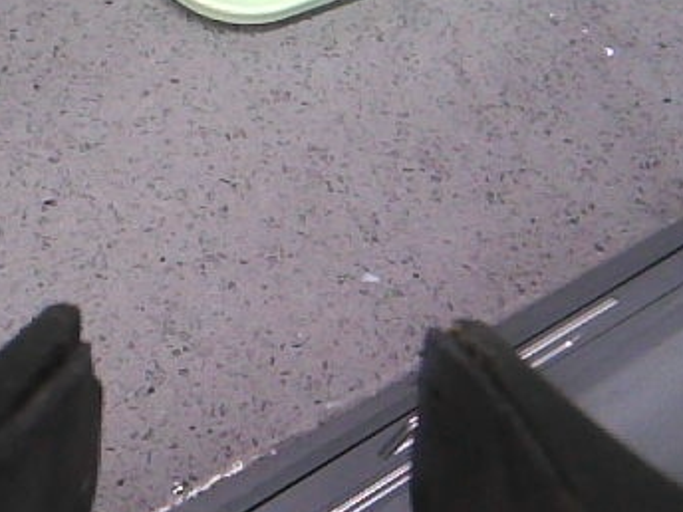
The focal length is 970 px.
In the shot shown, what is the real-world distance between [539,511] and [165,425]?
0.649ft

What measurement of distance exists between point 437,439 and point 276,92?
23.1 centimetres

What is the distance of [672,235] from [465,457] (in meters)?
0.266

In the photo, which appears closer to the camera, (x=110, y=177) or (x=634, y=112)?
(x=110, y=177)

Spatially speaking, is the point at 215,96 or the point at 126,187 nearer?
the point at 126,187

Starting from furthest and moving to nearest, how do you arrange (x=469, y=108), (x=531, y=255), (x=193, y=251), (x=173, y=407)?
(x=469, y=108), (x=531, y=255), (x=193, y=251), (x=173, y=407)

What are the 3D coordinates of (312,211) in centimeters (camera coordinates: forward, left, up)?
(31.3, 0.9, 1.4)

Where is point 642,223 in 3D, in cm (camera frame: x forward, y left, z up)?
(33.7, -10.1, 1.2)

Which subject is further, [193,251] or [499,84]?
[499,84]

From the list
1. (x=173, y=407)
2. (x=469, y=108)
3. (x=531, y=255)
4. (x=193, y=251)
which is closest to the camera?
(x=173, y=407)

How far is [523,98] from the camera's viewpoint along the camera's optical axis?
0.350m

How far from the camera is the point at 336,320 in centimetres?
29.8

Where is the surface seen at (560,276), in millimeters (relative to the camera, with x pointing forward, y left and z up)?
(321, -70, -6)

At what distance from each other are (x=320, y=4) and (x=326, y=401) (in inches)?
5.69

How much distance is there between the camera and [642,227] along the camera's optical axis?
336 millimetres

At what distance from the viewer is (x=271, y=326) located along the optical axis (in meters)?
0.293

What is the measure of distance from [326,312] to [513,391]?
0.657ft

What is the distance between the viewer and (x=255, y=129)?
32.2cm

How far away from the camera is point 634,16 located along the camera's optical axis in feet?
1.241

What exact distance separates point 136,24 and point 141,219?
0.077 metres

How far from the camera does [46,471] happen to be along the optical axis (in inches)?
3.84

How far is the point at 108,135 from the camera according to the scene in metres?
0.310

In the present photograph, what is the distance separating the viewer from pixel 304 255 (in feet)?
1.004
